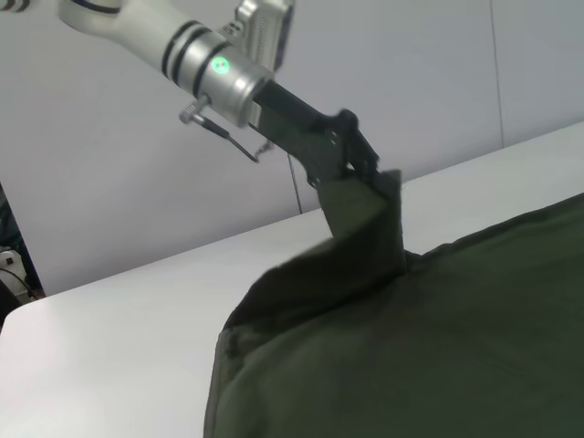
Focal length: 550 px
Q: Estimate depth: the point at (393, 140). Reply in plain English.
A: The camera depth at the point at (393, 140) is 91.2 centimetres.
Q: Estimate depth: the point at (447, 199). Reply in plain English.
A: The camera depth at the point at (447, 199) is 79.0 centimetres.
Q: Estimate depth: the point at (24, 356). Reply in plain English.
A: The camera depth at the point at (24, 356) is 61.7 centimetres.
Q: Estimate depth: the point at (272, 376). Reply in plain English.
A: The camera depth at the point at (272, 376) is 46.2 centimetres.
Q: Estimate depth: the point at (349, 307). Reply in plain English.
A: The camera depth at the point at (349, 307) is 54.0 centimetres.
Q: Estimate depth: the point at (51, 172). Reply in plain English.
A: The camera depth at the point at (51, 172) is 76.6 centimetres.
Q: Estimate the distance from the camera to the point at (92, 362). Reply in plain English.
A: The point at (92, 362) sits 57.1 centimetres from the camera.
